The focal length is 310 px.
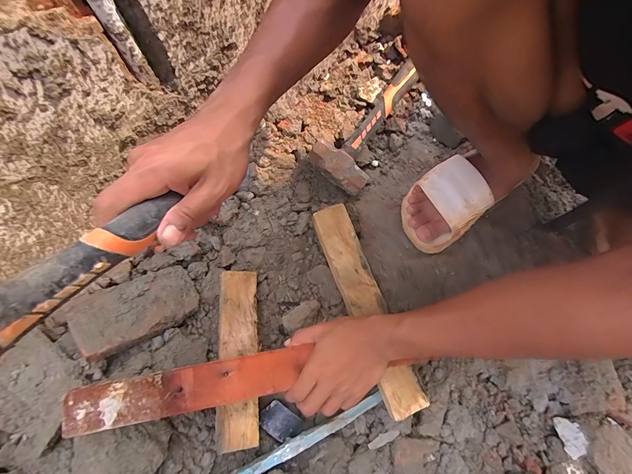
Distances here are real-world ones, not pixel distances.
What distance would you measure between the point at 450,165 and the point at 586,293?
1.073 ft

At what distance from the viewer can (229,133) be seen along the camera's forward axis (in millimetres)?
253

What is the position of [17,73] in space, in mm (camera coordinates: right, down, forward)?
(-275, -151, 289)

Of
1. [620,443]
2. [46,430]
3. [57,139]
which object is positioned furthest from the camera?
[620,443]

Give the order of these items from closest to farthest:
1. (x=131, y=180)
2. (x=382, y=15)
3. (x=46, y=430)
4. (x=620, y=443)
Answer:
(x=131, y=180) < (x=46, y=430) < (x=620, y=443) < (x=382, y=15)

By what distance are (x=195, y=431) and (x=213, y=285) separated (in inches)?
8.48

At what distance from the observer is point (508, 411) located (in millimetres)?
486

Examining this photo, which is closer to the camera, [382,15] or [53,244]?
[53,244]

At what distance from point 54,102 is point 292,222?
348 mm

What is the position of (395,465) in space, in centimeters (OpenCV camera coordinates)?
(11.6, 33.3, 45.7)

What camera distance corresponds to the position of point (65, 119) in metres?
0.34

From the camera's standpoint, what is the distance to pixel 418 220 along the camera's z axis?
0.52 meters

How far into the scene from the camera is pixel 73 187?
400 millimetres

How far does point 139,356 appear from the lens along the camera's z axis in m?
0.46

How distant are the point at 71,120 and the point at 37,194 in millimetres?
101

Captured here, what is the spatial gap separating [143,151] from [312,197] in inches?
14.39

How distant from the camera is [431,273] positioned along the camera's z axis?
52.9cm

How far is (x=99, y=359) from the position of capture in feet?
1.41

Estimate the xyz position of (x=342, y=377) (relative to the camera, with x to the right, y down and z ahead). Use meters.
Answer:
(0.032, 0.169, 0.377)

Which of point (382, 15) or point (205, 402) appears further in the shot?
point (382, 15)

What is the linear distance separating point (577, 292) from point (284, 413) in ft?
1.30

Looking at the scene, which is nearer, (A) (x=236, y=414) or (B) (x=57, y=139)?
(B) (x=57, y=139)

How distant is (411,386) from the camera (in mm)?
433
